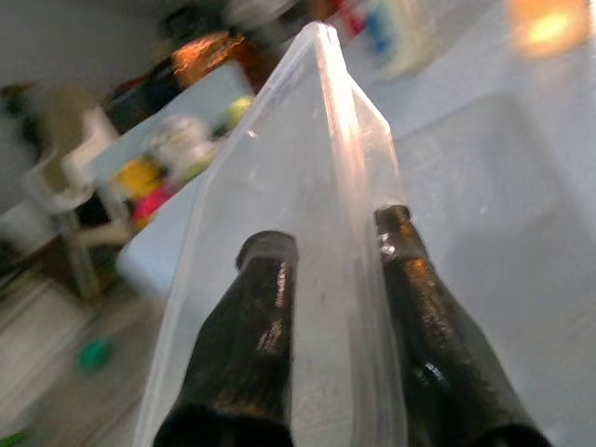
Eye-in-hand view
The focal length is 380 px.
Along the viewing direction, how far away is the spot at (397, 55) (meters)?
I'd say 0.309 m.
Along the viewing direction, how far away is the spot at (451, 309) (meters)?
I'd say 0.063 m.
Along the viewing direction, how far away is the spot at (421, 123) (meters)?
I'd say 0.285 m.
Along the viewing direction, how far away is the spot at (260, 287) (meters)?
I'd say 0.068 m.
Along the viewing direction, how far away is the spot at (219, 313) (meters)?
I'd say 0.068 m.
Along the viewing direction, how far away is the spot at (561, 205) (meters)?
I'd say 0.165 m.
